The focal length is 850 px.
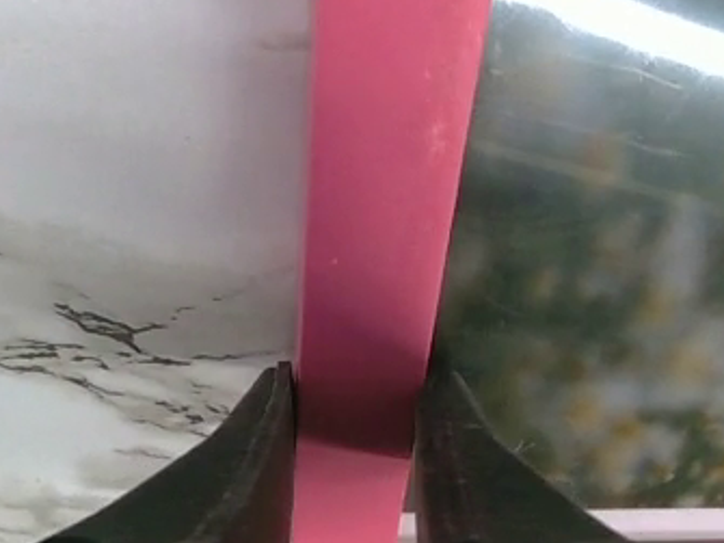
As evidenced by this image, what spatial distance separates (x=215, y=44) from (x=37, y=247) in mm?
46

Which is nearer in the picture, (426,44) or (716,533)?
(426,44)

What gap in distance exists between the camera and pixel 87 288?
0.470 feet

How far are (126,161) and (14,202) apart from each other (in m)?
0.02

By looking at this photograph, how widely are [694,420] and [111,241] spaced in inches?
4.45

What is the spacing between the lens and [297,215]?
0.450 ft

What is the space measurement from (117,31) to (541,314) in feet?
0.26

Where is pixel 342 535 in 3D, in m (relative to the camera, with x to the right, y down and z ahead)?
(-0.004, 0.049, 0.156)

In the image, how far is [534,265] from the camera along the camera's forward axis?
138 millimetres

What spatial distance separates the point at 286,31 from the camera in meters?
0.12

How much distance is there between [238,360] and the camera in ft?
0.51

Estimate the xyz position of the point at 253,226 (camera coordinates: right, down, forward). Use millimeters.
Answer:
(-17, -7, 138)

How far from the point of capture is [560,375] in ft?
0.50

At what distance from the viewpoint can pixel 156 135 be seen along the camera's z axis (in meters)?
0.13

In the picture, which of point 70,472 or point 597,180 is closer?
point 597,180

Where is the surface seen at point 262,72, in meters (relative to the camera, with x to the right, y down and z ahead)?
(-0.014, -0.028, 0.122)

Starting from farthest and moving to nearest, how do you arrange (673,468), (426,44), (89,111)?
(673,468)
(89,111)
(426,44)

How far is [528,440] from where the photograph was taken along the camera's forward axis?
162 mm

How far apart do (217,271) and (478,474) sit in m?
0.07

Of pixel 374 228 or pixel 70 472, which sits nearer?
pixel 374 228

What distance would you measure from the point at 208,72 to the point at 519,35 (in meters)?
0.04

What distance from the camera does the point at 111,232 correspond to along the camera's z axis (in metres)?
0.14

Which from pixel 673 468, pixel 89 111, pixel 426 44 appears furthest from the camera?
pixel 673 468
